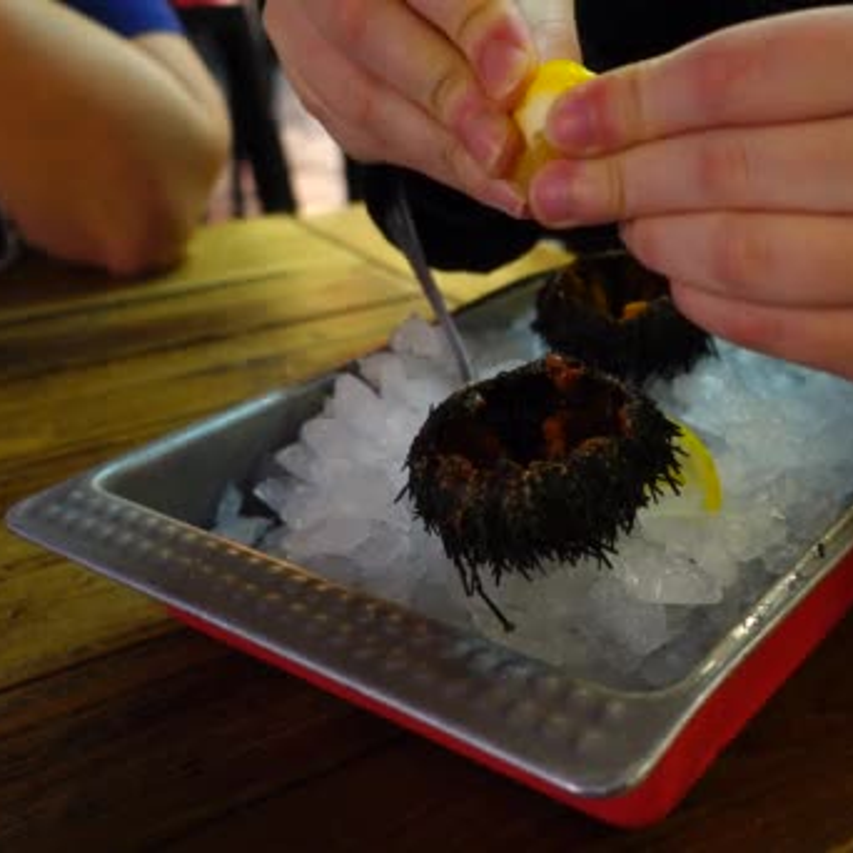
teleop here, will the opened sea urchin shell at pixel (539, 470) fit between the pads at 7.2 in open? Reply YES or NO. YES
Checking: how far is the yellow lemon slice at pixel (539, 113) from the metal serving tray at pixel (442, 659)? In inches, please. about 6.2 in
